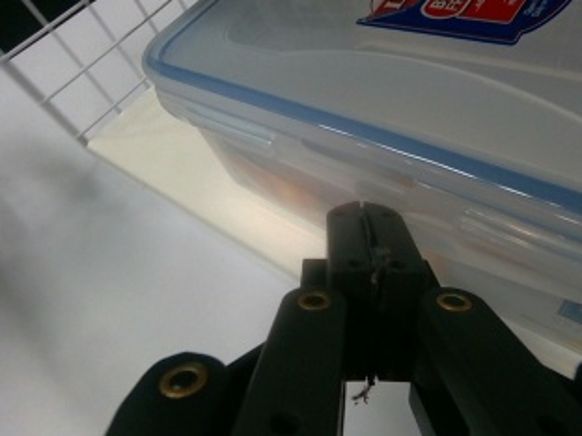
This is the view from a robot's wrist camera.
- far object the surface at (122, 215) vs the surface at (295, 205): surface at (122, 215)
- depth to the surface at (77, 282) (centimeters): 20.5
- the surface at (282, 269) z-depth (centimeters): 16.4
